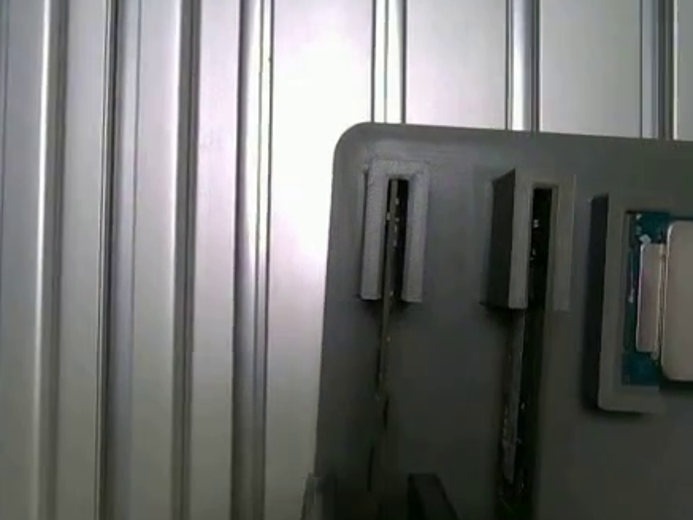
Input: In this picture, how far from the camera is the surface at (x=95, y=500)?
Output: 181 mm
Input: distance camera the surface at (x=146, y=458)
Output: 182 mm
Input: If you stretched a string from the grey holder located at (x=454, y=408) straight to the surface at (x=300, y=290), how long would it be?
Output: 55 mm
